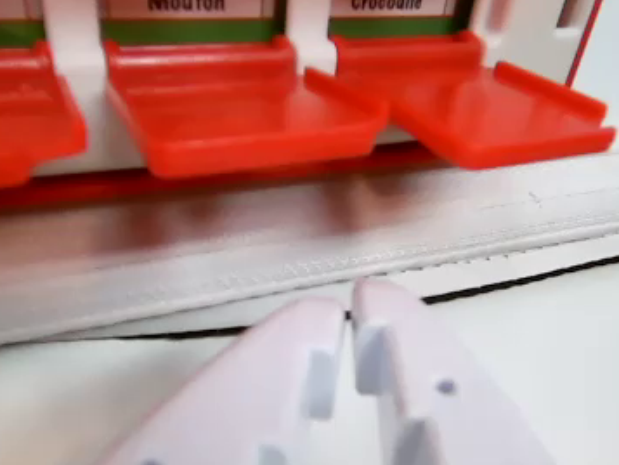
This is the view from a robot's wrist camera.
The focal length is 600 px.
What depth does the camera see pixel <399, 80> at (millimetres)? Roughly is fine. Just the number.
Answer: 86
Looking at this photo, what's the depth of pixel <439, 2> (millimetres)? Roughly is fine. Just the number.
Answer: 98
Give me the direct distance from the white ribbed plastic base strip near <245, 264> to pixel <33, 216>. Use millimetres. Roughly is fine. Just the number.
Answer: 33
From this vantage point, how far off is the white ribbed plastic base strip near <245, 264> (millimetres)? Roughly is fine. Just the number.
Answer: 98
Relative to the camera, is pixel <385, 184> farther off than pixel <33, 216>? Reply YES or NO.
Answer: YES
